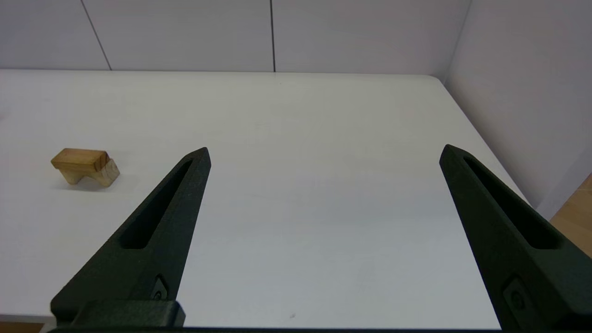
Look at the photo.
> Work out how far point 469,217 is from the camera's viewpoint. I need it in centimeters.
10.1 cm.
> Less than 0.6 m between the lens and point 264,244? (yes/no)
Yes.
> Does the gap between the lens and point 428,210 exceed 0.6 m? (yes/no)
No.
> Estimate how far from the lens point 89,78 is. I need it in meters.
0.681 m.
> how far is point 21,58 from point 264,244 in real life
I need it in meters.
0.760 m.
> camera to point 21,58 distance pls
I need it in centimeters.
67.5 cm.
